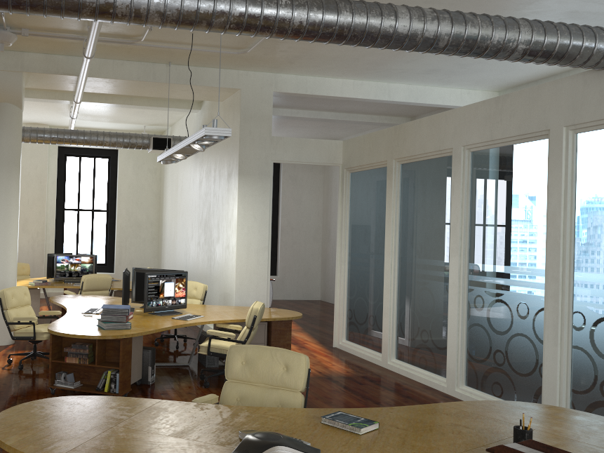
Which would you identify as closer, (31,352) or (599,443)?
(599,443)

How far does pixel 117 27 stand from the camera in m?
7.70

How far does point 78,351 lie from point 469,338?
4.46 m

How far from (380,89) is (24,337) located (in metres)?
6.98

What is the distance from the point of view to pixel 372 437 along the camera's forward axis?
11.8 ft

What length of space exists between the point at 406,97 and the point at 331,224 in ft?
22.6

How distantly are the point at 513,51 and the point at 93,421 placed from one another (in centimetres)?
443

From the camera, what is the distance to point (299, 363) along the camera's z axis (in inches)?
177

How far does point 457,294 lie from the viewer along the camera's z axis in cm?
786

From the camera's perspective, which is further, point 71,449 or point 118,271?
point 118,271

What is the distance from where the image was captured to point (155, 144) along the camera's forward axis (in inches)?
472

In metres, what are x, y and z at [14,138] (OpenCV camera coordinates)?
(-4.35, -1.35, 8.86)

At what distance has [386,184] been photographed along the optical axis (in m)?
9.35

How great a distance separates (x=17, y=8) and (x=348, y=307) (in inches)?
295

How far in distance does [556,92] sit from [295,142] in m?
4.47

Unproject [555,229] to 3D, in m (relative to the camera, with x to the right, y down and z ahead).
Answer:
(2.35, 0.03, 6.57)

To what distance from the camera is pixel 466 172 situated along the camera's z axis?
784 cm

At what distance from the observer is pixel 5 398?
611 centimetres

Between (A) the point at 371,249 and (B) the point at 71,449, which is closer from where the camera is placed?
(B) the point at 71,449

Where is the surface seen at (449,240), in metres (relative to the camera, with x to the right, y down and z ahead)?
(1.75, 0.17, 8.16)

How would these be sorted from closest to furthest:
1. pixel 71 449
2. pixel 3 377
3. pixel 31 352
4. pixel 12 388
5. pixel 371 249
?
pixel 71 449 < pixel 12 388 < pixel 3 377 < pixel 31 352 < pixel 371 249

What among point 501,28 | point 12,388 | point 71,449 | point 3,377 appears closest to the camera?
point 71,449

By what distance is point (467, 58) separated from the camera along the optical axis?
959 centimetres
